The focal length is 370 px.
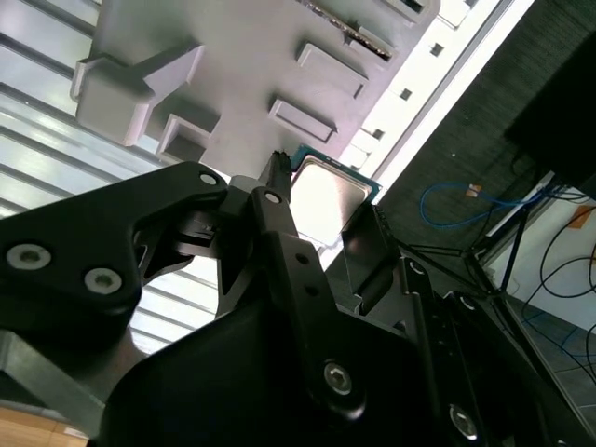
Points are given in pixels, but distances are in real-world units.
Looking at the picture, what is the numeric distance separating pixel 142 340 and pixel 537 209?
122.9cm

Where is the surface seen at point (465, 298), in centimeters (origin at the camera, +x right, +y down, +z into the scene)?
(5.3, 2.4, 11.5)

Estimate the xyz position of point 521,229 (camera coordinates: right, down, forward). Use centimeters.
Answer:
(70.8, 2.5, 115.0)

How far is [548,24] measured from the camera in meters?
1.014

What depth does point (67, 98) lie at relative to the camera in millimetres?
310

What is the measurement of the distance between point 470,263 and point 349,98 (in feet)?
3.727

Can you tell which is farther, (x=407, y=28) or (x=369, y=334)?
(x=407, y=28)

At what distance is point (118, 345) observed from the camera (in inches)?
2.62

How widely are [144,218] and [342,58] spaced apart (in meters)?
0.248

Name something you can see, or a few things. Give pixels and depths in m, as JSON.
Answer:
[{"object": "cpu", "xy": [325, 197], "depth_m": 0.148}]

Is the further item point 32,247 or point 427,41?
point 427,41

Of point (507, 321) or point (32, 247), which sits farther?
point (507, 321)

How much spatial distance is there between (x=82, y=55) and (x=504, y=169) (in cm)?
130.7

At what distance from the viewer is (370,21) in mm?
273

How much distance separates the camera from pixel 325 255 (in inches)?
15.66

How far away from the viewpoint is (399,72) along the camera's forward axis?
298mm

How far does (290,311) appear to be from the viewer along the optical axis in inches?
2.86

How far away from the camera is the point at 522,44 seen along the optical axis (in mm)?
1041
